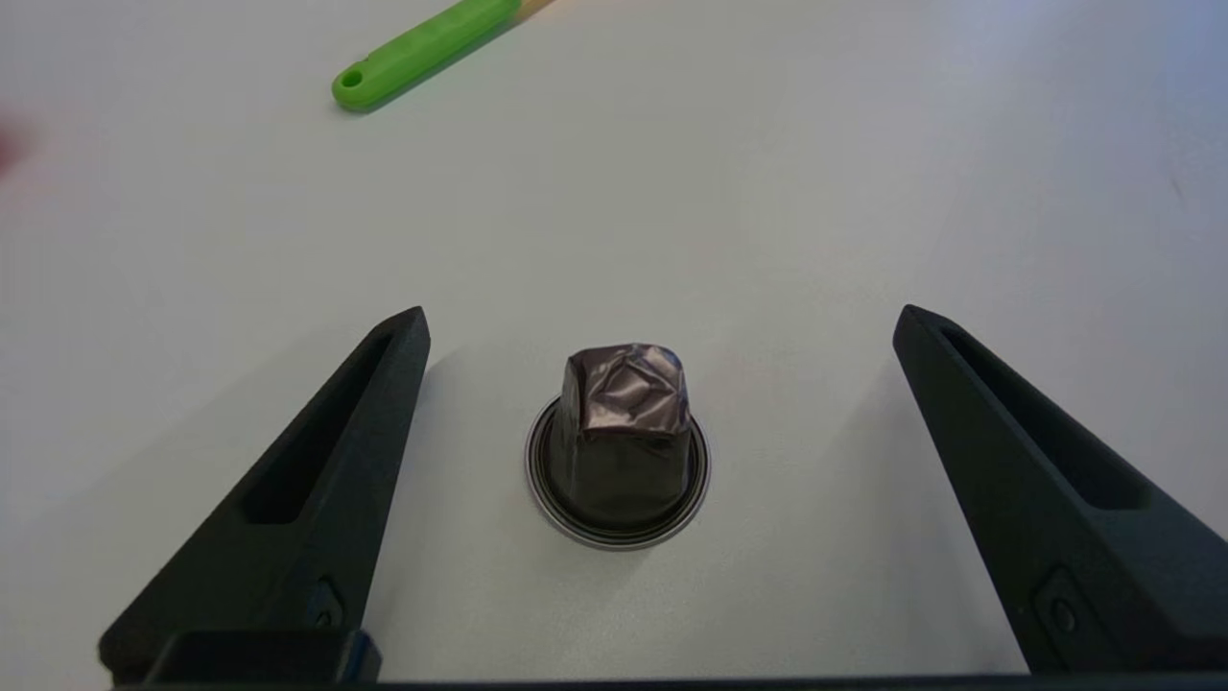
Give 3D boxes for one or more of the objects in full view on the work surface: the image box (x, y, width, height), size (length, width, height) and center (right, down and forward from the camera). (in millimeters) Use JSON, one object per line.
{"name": "dark metallic coffee capsule", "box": [526, 344, 182, 205], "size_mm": [36, 25, 27], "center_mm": [2, 19, 111]}

